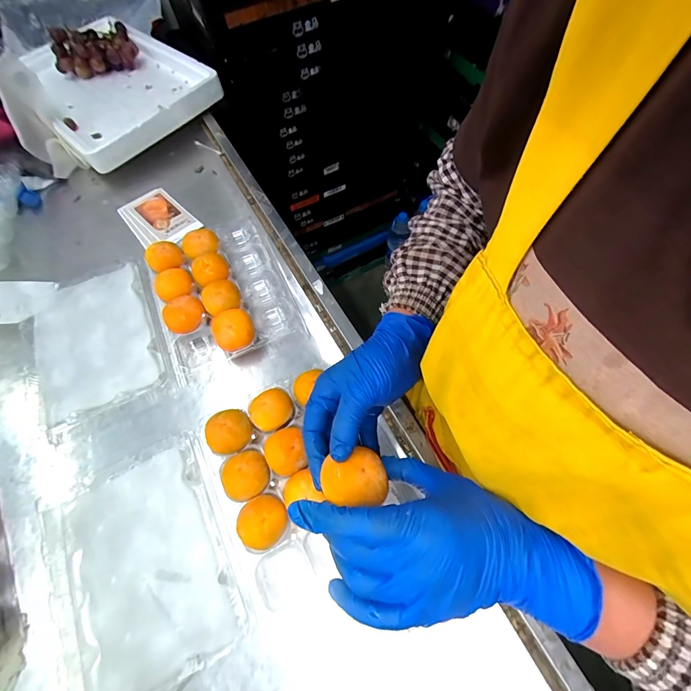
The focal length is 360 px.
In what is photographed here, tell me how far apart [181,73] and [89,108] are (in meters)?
0.169

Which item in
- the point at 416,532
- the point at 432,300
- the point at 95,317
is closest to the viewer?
the point at 416,532

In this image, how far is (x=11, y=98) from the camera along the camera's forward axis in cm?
54.2

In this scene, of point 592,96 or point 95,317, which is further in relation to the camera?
point 95,317

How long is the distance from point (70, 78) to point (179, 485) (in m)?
0.781

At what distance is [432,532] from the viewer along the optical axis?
201 millimetres

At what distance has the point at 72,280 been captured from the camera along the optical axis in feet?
1.669

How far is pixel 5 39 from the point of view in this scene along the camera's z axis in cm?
64.1

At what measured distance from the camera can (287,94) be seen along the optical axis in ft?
2.569

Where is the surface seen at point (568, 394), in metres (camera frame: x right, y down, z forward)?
(0.095, 0.021, 0.152)

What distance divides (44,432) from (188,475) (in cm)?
19.6

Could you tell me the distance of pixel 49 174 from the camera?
592 mm

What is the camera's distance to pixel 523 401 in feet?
0.564

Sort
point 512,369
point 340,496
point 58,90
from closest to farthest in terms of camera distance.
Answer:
1. point 512,369
2. point 340,496
3. point 58,90

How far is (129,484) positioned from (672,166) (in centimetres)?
50.2

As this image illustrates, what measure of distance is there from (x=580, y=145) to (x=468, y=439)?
15.7 cm

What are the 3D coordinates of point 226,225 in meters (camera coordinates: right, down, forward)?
(-0.185, -0.186, 0.554)

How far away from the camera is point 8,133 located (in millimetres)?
569

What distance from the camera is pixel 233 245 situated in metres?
0.554

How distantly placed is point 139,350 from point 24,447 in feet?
0.546

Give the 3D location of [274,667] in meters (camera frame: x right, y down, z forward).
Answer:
(-0.068, 0.306, 0.340)

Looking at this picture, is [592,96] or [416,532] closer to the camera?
[592,96]

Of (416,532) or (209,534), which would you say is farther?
(209,534)
